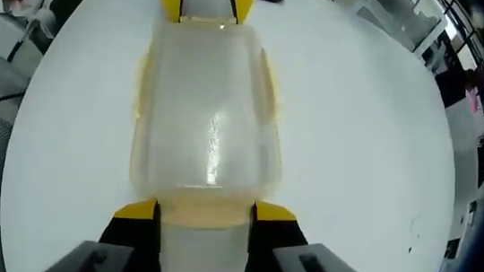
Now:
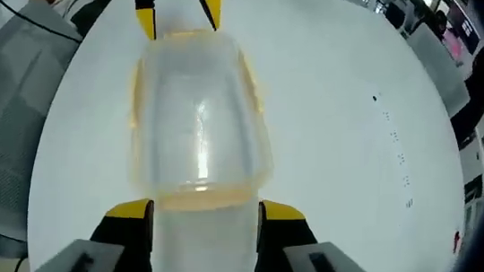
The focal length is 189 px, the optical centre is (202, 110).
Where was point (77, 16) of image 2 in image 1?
[58, 0]
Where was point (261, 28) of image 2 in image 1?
[349, 145]
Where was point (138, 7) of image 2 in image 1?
moved
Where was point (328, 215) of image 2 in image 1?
out of view
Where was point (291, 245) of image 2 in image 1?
on the gripper
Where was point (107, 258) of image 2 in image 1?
on the gripper
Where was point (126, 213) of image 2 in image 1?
on the gripper
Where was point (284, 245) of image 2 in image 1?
on the gripper
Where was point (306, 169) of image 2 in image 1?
out of view
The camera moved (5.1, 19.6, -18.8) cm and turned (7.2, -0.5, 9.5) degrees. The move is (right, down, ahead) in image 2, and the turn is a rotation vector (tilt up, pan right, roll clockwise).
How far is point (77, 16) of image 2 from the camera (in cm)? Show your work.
In image 1: (58, 0)
Lens distortion: too large to triangulate
Depth by eye ≈ 61.9 cm
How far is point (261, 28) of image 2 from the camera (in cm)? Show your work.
In image 1: (349, 145)
Lens distortion: too large to triangulate
Depth by eye ≈ 34.1 cm
